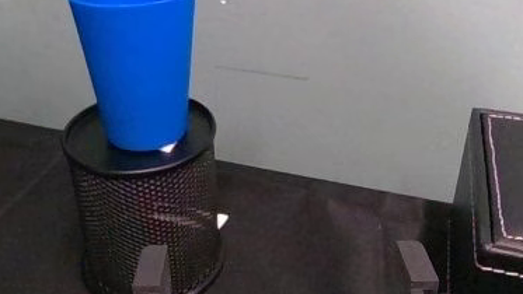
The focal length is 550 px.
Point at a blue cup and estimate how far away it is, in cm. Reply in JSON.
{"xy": [132, 18], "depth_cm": 24.8}
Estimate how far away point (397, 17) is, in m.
0.617
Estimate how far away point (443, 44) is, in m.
0.611
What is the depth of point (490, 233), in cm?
23.4
